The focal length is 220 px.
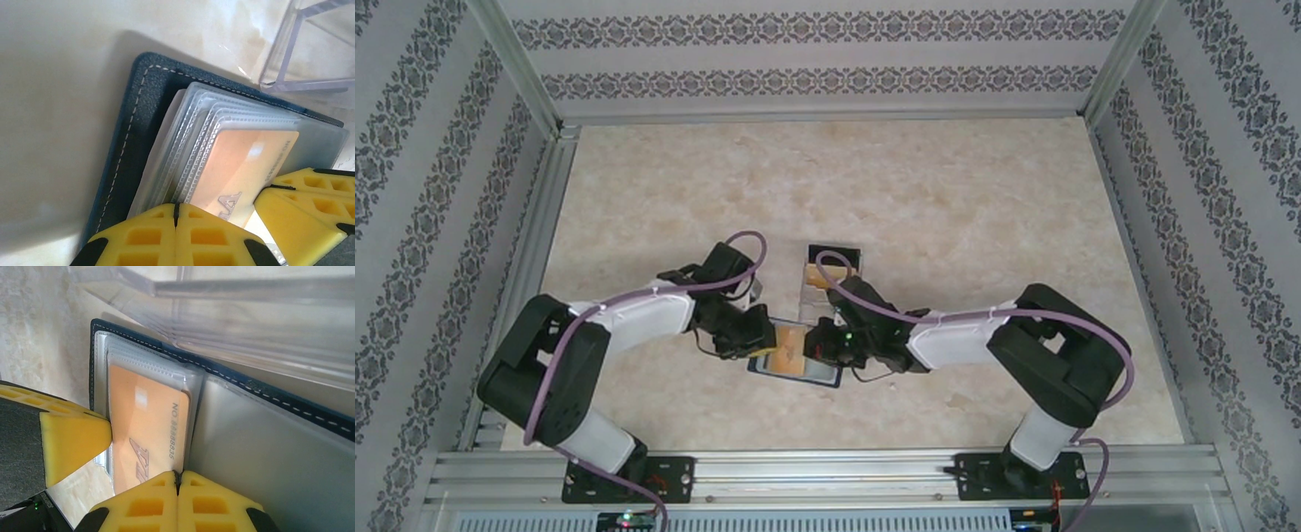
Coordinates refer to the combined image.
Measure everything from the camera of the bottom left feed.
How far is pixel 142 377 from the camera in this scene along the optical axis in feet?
0.32

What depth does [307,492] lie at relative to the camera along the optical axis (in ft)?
0.23

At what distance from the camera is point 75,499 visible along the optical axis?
238 mm

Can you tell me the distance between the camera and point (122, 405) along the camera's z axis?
0.11 metres

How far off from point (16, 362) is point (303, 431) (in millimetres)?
379

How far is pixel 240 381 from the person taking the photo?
0.252 ft

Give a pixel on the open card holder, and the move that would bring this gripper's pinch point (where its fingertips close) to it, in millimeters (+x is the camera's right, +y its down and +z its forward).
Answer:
(267,396), offset (29, -37, -22)

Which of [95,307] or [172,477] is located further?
[95,307]

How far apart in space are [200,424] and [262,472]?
0.03 metres

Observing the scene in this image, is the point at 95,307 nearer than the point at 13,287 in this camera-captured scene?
Yes

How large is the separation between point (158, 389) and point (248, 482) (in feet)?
0.17

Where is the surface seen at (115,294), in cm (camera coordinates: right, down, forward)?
(-3.5, -5.9, 12.0)

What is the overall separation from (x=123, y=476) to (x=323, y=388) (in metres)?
0.11

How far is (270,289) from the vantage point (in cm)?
6.5

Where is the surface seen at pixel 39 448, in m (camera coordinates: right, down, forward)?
(-0.060, 0.021, 0.094)

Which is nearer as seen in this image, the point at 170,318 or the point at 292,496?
the point at 292,496

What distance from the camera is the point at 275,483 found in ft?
0.25

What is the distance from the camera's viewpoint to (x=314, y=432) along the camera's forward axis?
64 mm

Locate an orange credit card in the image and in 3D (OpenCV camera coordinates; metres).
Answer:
[150, 427], at (-0.012, 0.012, 0.099)
